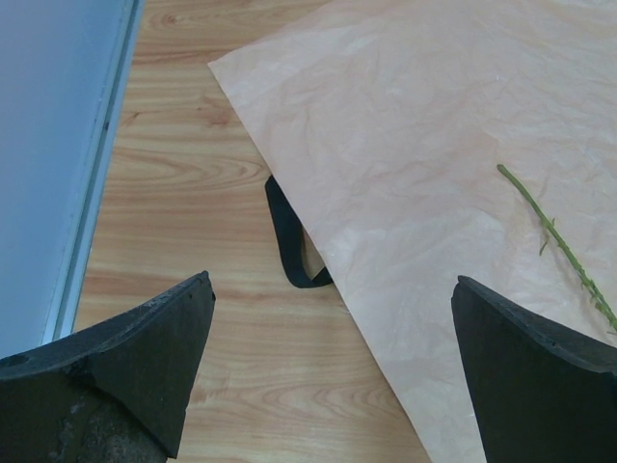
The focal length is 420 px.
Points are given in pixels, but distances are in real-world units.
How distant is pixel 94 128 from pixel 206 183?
6.52 inches

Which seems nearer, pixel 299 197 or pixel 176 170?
pixel 299 197

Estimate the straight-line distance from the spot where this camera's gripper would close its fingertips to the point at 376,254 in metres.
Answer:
0.210

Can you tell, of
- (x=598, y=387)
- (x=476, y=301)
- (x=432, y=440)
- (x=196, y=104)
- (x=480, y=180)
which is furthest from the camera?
(x=196, y=104)

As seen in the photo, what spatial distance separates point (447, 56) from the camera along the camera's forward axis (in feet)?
1.348

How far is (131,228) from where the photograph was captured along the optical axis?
1.334ft

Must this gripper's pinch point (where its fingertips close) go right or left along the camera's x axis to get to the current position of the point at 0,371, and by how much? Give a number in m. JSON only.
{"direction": "left", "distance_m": 0.058}

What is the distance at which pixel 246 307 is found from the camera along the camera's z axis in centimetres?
36.9

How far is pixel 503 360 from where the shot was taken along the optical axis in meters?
0.101

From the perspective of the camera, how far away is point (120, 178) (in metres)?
0.424

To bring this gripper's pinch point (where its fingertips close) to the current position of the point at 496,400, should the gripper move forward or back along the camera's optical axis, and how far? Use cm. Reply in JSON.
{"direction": "back", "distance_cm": 4.3}

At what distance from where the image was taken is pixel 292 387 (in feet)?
1.130

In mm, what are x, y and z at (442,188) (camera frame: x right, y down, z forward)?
(121, -39, 368)

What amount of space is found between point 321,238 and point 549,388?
27.2 cm

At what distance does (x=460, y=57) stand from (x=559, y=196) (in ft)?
0.555

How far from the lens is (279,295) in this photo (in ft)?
1.208

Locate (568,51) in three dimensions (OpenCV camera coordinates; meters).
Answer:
(0.260, -0.180, 0.398)

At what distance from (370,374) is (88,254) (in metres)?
0.286

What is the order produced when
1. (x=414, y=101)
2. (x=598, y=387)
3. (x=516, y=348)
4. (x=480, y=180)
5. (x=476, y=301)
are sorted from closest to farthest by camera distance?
1. (x=598, y=387)
2. (x=516, y=348)
3. (x=476, y=301)
4. (x=480, y=180)
5. (x=414, y=101)

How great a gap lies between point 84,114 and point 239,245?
237mm

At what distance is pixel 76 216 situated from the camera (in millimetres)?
448

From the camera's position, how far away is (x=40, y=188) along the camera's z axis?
0.412 metres

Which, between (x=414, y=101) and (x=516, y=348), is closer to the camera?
(x=516, y=348)

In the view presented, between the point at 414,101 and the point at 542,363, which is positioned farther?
the point at 414,101

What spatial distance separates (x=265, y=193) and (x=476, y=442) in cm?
27.7

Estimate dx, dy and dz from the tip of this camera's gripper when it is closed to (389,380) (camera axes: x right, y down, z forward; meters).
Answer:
(0.058, 0.103, 0.185)

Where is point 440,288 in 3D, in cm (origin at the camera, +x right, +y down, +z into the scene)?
(11.2, 4.9, 34.7)
